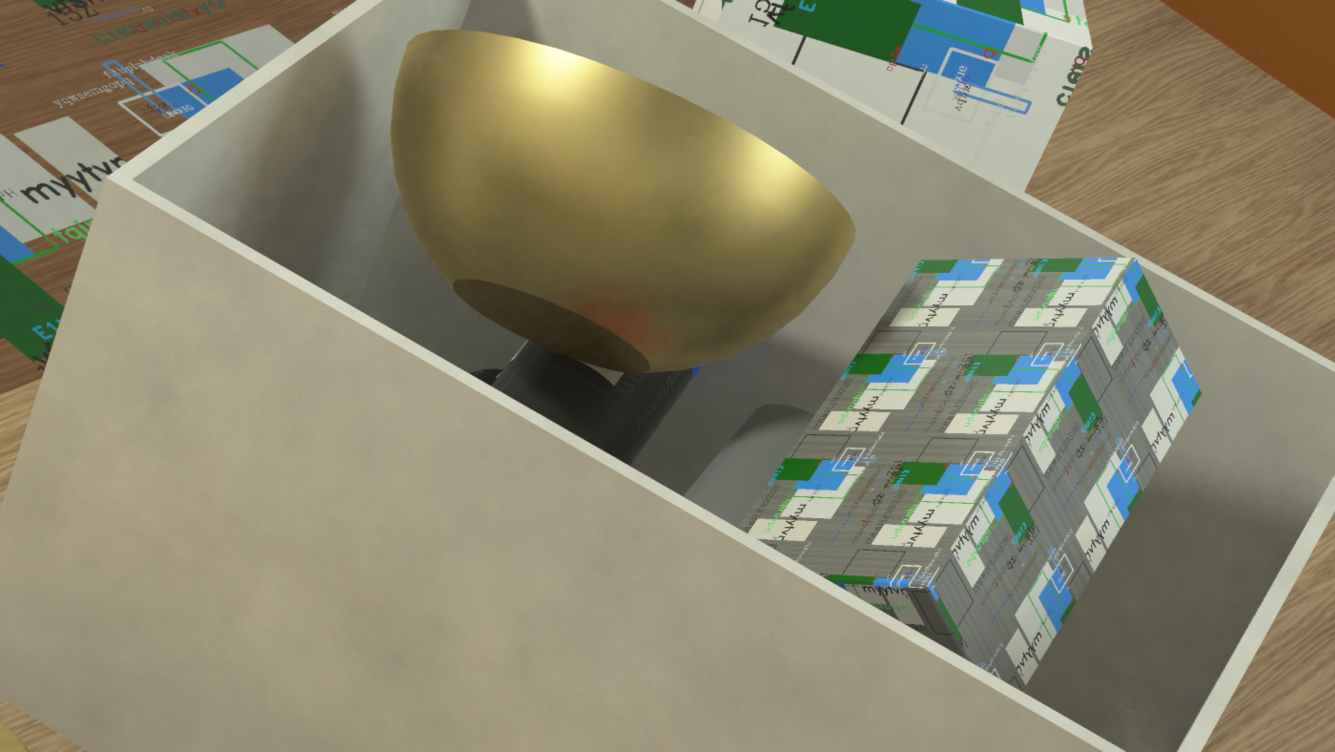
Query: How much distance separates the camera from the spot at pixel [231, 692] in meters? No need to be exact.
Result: Looks like 1.3 meters.
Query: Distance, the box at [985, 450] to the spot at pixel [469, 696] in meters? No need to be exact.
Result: I get 0.2 meters.
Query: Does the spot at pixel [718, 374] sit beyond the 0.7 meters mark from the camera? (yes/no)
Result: yes
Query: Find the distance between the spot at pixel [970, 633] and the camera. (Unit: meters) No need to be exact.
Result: Roughly 1.2 meters.
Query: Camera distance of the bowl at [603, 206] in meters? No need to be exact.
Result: 1.3 meters or so.
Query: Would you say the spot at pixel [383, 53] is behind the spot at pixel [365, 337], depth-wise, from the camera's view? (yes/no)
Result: yes
